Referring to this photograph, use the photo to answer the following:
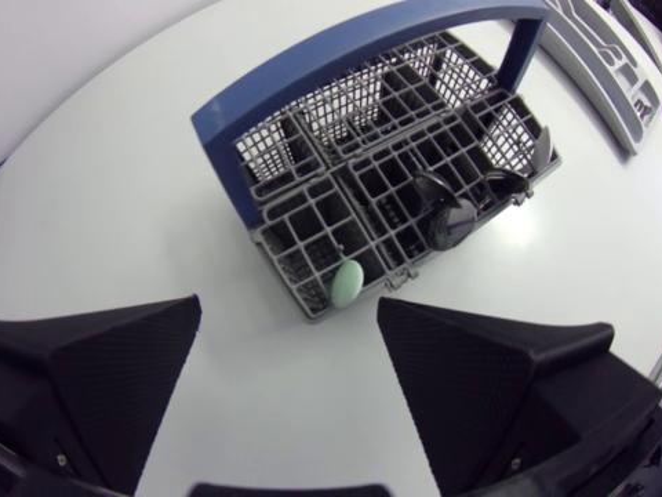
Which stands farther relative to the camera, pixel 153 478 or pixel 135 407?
pixel 153 478

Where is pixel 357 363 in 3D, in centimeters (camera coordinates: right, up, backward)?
(2.6, -10.5, -27.2)

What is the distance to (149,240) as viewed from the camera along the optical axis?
0.996 feet

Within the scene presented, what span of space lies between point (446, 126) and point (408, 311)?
14.5 cm

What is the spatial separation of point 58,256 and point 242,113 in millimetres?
402

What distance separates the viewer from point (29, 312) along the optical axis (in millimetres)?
288

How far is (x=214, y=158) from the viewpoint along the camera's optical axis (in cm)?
10.2

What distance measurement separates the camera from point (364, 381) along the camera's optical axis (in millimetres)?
268

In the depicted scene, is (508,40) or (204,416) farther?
(508,40)

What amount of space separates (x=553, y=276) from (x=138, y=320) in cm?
36.2

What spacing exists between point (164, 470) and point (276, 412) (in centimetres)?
16.1

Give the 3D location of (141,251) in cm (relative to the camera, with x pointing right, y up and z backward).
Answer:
(-20.9, -0.7, -30.1)

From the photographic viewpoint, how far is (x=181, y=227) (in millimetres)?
305

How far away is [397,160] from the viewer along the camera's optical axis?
182 mm

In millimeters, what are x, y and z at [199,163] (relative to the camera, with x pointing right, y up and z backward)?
(-147, 95, -320)

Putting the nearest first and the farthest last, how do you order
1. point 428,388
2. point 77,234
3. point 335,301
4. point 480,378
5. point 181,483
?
point 480,378 → point 428,388 → point 335,301 → point 181,483 → point 77,234

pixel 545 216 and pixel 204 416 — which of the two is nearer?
pixel 204 416

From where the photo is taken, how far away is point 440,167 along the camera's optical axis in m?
0.19

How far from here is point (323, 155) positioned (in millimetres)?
186

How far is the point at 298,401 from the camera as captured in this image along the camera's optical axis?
0.27m

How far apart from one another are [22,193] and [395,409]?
63.1cm

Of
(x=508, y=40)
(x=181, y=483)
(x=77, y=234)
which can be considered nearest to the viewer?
(x=181, y=483)

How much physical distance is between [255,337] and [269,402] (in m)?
0.07
